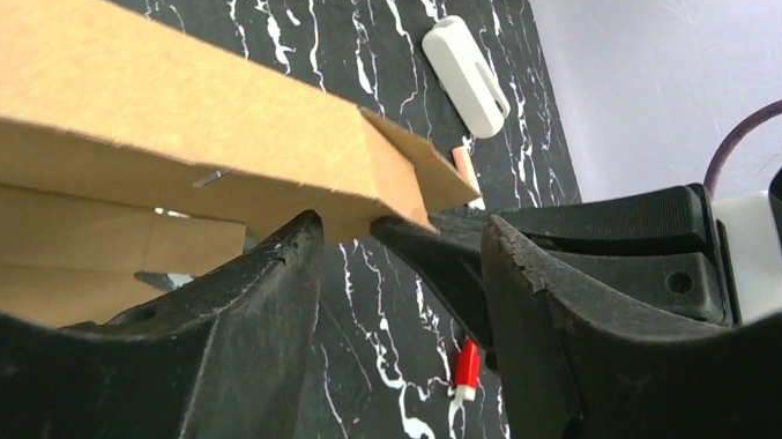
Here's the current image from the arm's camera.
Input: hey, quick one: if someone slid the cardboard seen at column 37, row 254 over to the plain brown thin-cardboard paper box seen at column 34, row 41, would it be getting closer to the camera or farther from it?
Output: Closer
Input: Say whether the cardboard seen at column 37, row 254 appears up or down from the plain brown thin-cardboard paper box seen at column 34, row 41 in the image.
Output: Down
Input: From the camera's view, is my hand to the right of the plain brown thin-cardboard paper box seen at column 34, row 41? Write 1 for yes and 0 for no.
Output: 1
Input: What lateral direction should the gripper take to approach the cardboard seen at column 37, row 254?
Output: Left
